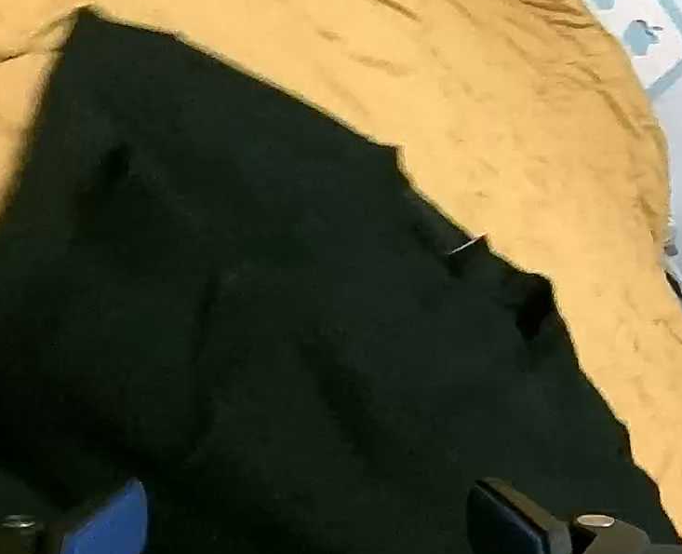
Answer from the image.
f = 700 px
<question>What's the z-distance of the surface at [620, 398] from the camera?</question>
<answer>59.1 cm</answer>
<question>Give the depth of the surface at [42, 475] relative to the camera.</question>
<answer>15.4 cm</answer>
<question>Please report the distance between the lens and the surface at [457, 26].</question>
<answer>117.7 cm</answer>
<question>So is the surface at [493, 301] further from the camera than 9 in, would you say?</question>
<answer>yes</answer>
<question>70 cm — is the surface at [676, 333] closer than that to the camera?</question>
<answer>no</answer>
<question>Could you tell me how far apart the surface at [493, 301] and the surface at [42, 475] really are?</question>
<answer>33.4 cm</answer>
